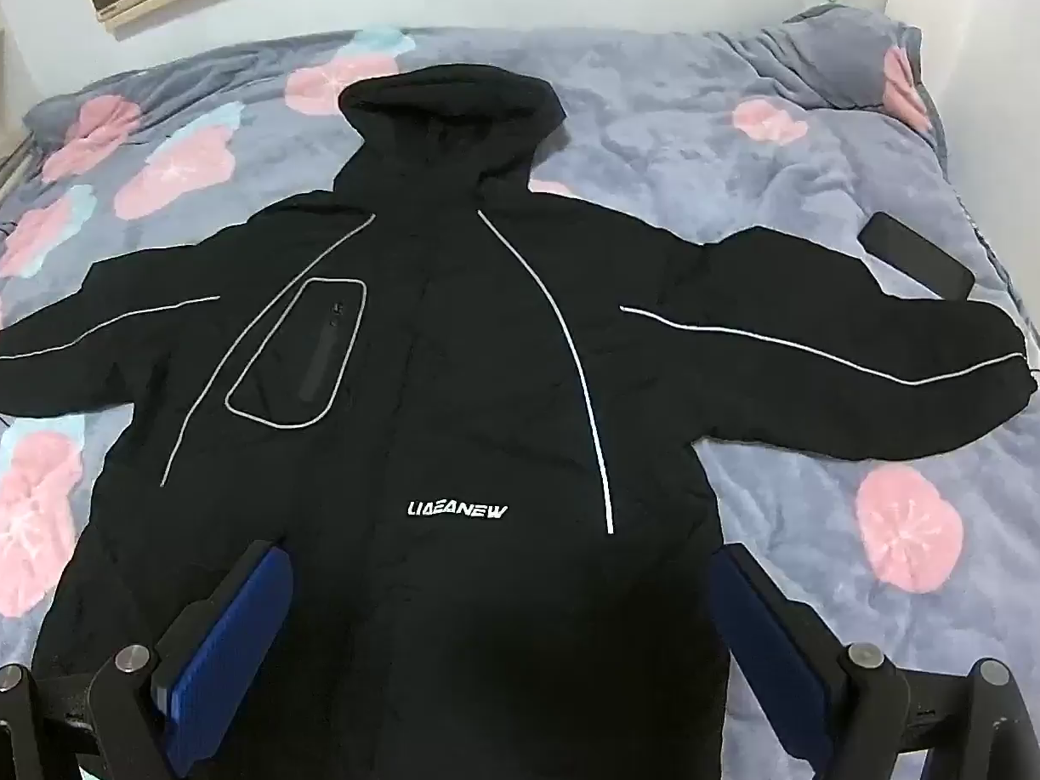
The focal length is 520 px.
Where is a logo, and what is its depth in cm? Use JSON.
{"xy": [418, 505], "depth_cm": 37.8}
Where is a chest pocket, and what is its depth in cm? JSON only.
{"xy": [286, 386], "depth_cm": 44.1}
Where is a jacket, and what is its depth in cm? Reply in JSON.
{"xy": [451, 382], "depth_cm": 43.4}
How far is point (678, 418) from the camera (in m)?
0.393
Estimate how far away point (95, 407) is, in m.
0.448
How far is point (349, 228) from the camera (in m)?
0.535
